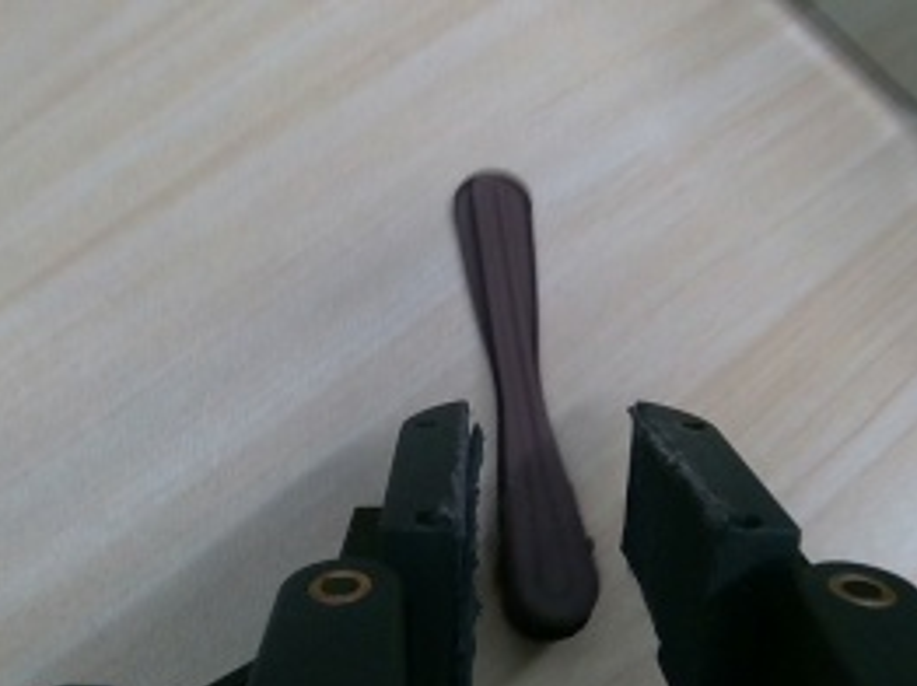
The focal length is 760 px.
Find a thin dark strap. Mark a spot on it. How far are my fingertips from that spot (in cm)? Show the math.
Where the fingertips would meet: pixel (551, 470), depth: about 11.4 cm
Thin dark strap: pixel (551, 582), depth: about 11.9 cm
Forward = object depth - fingertip depth = 11.9 - 11.4 = 0.5 cm
Right of the fingertips: about 0.0 cm
Down from the fingertips: about 1.8 cm
Distance = sqrt(forward^2 + right^2 + down^2) = sqrt(0.5^2 + 0.0^2 + 1.8^2) = 1.9 cm
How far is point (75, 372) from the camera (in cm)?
12.6
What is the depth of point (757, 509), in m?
0.075
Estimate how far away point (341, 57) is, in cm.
14.4
